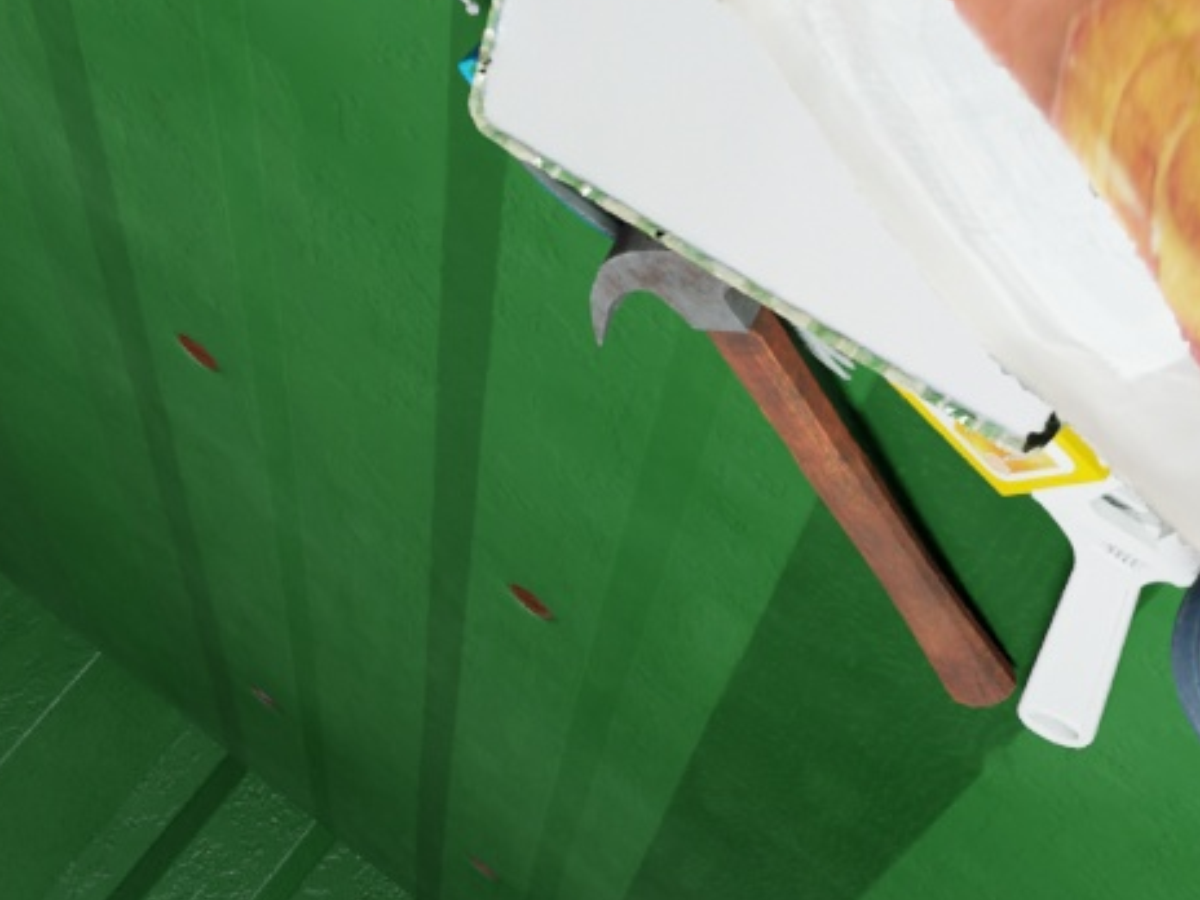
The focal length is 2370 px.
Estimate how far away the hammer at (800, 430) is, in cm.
89.7
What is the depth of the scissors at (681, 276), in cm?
86.3
